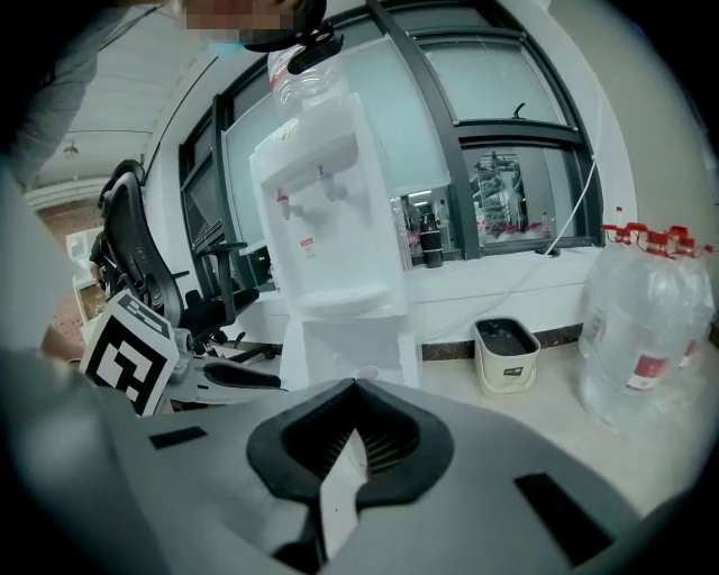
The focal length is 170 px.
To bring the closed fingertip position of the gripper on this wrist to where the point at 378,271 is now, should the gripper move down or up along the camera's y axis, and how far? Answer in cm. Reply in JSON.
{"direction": "up", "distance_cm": 9.2}

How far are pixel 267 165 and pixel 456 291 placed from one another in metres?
0.680

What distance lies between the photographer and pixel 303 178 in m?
0.301

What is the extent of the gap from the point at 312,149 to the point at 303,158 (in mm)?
26

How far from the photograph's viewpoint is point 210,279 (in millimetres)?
1598

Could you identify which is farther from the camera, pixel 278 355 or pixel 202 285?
pixel 202 285

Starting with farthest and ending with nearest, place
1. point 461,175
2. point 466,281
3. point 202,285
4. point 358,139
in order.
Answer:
point 202,285
point 461,175
point 466,281
point 358,139

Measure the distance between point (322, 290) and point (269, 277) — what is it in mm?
1298

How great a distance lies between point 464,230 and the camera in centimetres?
69.5

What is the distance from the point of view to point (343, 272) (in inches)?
13.78

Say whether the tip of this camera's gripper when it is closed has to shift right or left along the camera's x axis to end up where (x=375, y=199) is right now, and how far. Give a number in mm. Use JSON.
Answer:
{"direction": "right", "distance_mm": 37}

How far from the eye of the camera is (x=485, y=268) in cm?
57.7

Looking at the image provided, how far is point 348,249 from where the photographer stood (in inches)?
13.02

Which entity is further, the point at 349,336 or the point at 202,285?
the point at 202,285

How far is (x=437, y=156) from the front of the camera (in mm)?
692

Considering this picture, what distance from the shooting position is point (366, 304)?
30.9cm

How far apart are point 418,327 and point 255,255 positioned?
55.63 inches

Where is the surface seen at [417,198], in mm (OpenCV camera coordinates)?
(325, -508, 826)

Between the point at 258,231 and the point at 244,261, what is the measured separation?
30.5 centimetres

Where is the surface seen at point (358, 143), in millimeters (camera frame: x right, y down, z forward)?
(3, -248, 231)

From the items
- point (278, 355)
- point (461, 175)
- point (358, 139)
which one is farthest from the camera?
point (278, 355)

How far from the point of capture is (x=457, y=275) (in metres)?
0.599

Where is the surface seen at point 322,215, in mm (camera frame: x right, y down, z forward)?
(-71, -157, 328)

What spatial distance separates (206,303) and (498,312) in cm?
116.9

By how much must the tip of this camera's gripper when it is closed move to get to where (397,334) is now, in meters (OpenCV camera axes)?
(0.095, 0.042, 0.260)

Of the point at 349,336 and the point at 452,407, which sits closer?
the point at 452,407

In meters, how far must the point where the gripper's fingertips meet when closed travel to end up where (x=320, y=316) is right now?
0.269
